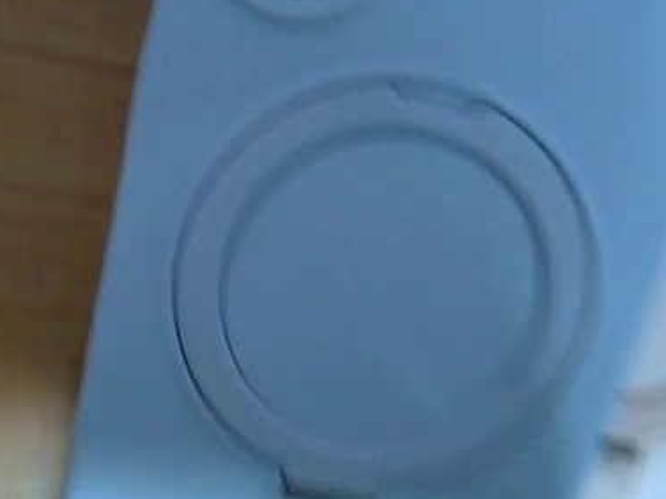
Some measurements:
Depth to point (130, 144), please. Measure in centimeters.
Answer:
Approx. 8.8 centimeters.
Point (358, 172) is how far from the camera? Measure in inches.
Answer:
Approx. 3.7 inches.
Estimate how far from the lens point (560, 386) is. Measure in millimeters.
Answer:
Approx. 103 millimeters.
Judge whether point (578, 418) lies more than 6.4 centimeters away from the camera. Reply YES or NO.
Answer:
YES.
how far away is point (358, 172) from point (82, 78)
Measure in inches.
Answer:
Approx. 1.6 inches.
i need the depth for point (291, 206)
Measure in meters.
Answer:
Approx. 0.092 meters.
